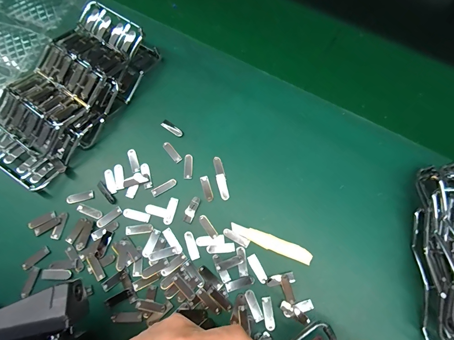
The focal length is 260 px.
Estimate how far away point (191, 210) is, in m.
0.272
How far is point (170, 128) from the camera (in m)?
0.299
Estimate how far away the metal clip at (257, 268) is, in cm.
25.4
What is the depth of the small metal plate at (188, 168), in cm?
28.9
